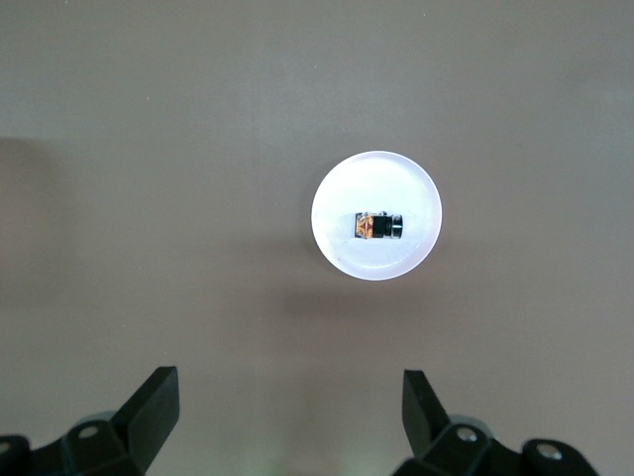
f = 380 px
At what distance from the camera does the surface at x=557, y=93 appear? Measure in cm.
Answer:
The camera is 52.6 cm from the surface at x=557, y=93.
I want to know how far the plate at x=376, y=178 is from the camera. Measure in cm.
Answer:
About 55.0 cm.
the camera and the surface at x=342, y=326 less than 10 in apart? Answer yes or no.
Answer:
no
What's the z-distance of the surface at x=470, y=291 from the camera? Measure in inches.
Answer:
The depth is 22.7 in.
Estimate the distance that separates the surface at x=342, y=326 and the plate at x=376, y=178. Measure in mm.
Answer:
231 mm
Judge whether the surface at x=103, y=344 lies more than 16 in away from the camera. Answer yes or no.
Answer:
yes
